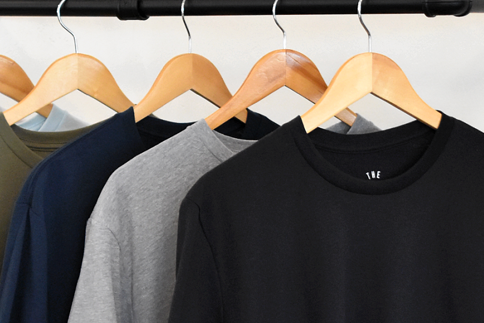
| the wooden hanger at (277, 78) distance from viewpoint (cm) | 168 |
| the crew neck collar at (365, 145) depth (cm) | 163 |
